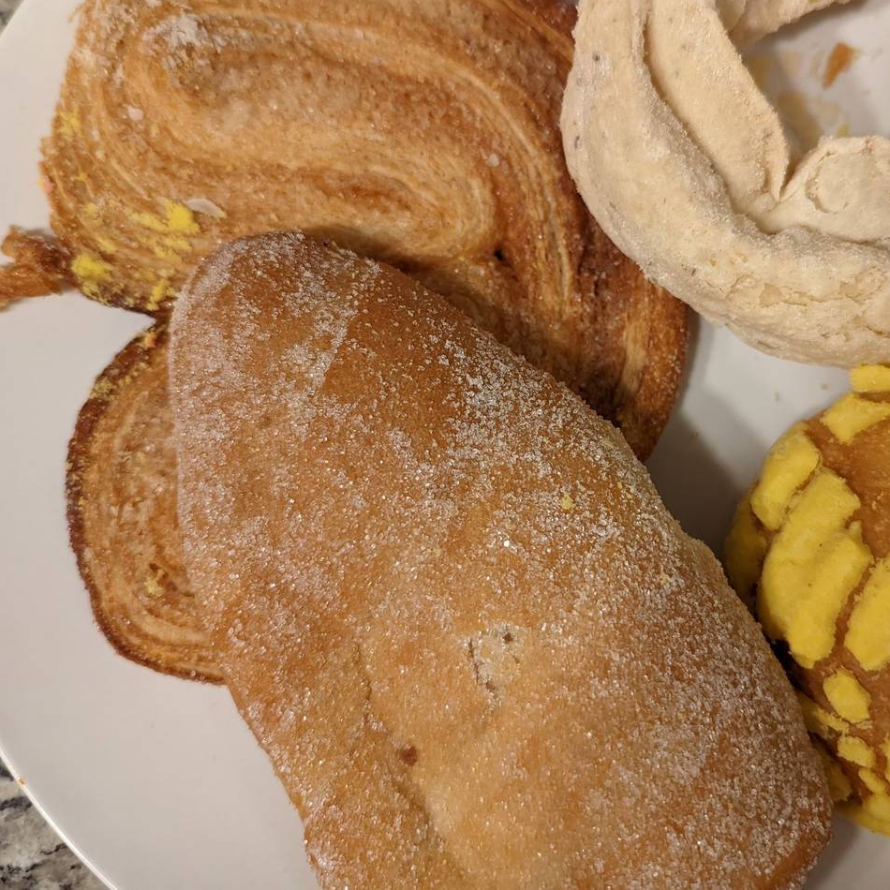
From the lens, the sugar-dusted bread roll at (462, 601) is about 163 mm away.
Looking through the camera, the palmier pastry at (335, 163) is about 203 mm away.
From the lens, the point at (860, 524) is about 176 mm away.
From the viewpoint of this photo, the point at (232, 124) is 199 mm away.
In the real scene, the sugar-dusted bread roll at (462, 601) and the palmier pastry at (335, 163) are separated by 93 mm, point to point.
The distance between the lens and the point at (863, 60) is 209 mm.
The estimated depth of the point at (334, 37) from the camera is 202 mm.
